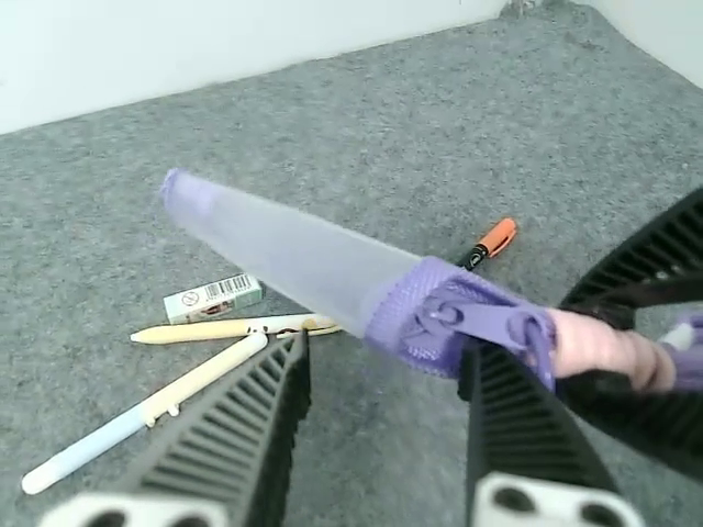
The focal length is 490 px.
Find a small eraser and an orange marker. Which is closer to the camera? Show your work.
Small eraser: at (214, 298), depth ~ 31.1 cm
Orange marker: at (489, 243), depth ~ 37.4 cm
Comparison: 31.1 < 37.4
Closer to the camera: small eraser
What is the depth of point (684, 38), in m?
0.572
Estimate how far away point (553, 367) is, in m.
0.119
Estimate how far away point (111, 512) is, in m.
0.070
